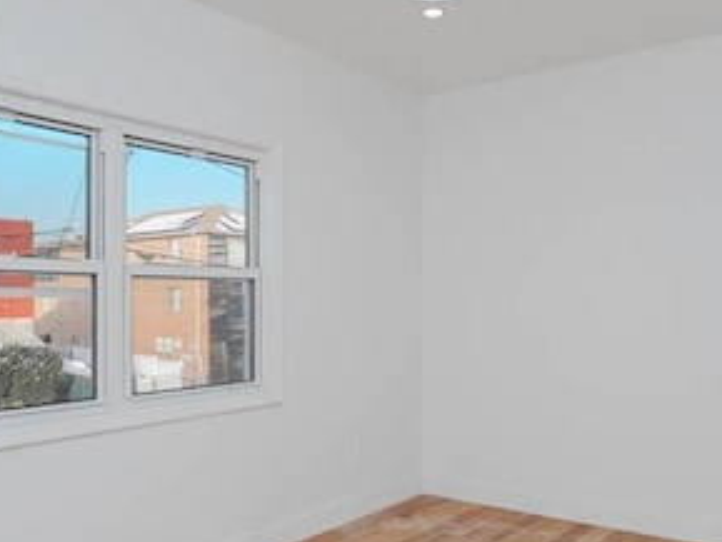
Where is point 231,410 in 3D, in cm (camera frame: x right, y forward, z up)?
(-61, 361, -68)

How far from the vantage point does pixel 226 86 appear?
3.67 m

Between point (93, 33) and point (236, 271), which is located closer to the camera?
point (93, 33)

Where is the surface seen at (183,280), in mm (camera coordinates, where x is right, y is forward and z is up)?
(-828, 3612, -55)

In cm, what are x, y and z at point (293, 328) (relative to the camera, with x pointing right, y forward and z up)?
(-35, 399, -31)

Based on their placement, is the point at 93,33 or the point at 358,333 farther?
the point at 358,333

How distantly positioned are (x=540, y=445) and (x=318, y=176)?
6.68ft

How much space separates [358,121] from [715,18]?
1.98 m

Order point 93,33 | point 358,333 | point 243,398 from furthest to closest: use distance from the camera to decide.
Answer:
point 358,333 → point 243,398 → point 93,33

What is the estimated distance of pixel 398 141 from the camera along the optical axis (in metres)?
4.75

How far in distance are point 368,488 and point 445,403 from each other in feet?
2.51

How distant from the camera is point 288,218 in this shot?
13.1 ft

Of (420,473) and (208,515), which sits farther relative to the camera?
(420,473)

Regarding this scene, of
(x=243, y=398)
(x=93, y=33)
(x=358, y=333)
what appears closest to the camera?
(x=93, y=33)

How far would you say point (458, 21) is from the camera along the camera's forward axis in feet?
12.0

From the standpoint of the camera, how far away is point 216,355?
3.77 m

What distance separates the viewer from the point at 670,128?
153 inches

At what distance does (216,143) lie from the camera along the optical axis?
369 cm

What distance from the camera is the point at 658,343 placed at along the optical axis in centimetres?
387

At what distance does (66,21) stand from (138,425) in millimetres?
1649

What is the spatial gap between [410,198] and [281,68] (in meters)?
1.29

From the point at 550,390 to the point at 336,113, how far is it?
2032 mm

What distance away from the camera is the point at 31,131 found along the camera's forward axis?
121 inches
